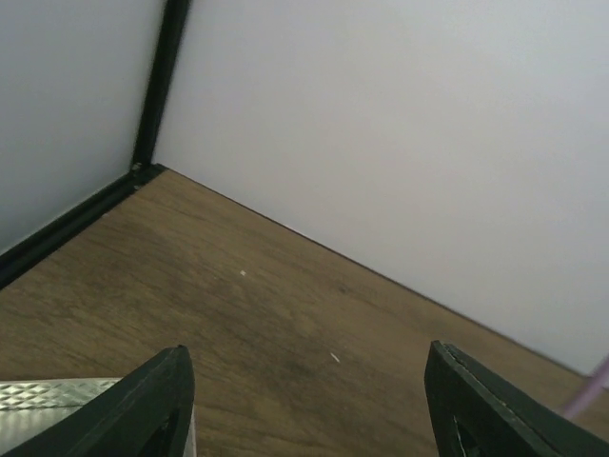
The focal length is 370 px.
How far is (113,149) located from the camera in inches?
24.41

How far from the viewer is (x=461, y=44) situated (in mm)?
537

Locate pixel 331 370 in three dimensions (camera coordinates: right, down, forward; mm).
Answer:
(31, 185, 496)

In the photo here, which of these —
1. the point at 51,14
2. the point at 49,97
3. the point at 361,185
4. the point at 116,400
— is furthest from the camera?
the point at 361,185

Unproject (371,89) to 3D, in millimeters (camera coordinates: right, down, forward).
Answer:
(100, -225, 590)

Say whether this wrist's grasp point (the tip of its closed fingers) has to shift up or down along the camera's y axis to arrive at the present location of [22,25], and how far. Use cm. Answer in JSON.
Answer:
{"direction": "up", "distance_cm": 23.1}

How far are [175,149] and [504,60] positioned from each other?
0.57 m

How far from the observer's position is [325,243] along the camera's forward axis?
0.75 m

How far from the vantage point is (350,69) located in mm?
581

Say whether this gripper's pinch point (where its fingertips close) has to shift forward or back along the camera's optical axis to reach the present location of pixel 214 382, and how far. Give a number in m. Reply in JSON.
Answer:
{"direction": "forward", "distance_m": 0.319}

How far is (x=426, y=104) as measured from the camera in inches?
23.10

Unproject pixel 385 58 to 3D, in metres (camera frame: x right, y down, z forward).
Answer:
(0.118, -0.263, 0.564)

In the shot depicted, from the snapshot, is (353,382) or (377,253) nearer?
(353,382)

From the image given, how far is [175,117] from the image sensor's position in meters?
0.67

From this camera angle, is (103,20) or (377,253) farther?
(377,253)

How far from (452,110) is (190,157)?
46.9cm

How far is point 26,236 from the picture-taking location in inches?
19.62

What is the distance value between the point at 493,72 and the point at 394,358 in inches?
17.85

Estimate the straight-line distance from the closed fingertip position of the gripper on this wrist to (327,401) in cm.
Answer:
40.4

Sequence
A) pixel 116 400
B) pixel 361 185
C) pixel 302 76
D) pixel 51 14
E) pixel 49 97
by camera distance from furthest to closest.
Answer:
pixel 361 185, pixel 302 76, pixel 49 97, pixel 51 14, pixel 116 400

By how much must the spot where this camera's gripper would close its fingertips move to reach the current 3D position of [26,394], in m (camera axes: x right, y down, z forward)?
(-0.229, 0.097, 0.203)

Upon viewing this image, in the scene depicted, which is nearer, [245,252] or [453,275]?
[245,252]

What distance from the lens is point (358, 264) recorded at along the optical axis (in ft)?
2.44

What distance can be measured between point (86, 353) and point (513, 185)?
2.164 ft

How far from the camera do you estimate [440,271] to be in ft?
2.42

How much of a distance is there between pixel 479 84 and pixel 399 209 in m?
0.24

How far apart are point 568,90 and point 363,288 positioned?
0.44 m
